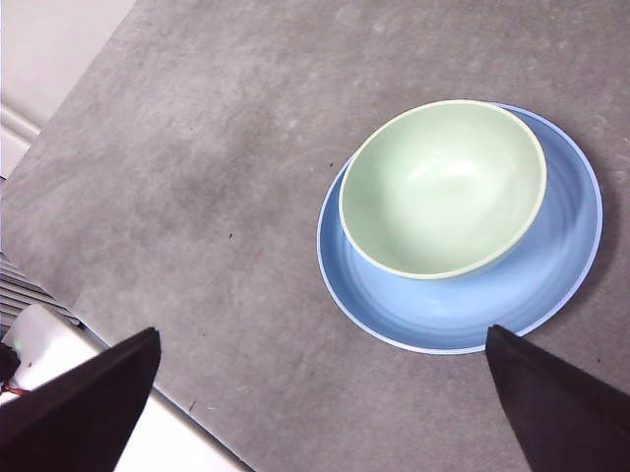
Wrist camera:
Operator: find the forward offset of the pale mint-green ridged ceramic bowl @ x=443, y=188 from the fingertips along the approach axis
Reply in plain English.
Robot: 0.245 m.
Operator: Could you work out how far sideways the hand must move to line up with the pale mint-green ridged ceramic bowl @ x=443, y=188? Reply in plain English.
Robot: Roughly 0.097 m to the right for the pale mint-green ridged ceramic bowl @ x=443, y=188.
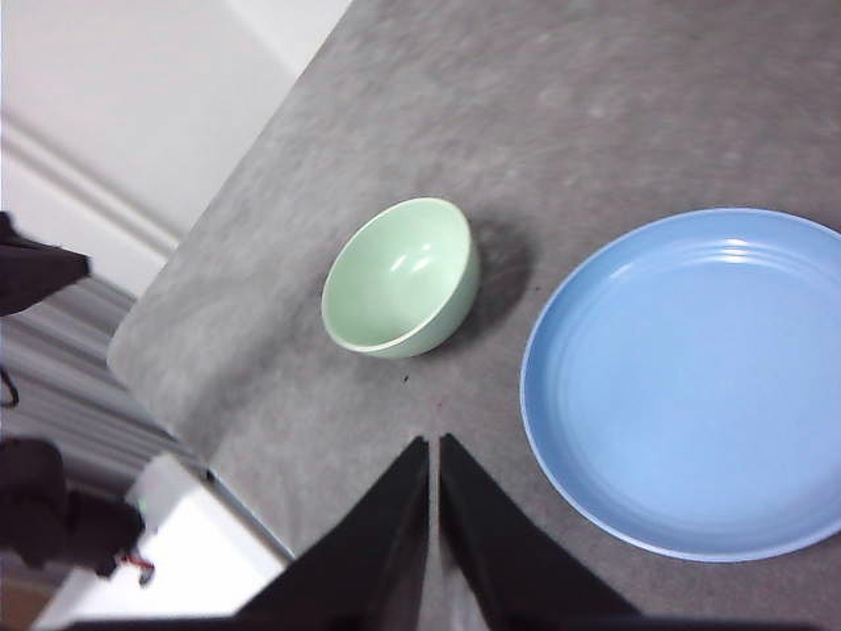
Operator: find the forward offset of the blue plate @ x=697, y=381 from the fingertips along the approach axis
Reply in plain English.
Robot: 0.193 m.
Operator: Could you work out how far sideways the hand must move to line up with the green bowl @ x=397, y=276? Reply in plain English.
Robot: Roughly 0.029 m to the left for the green bowl @ x=397, y=276.
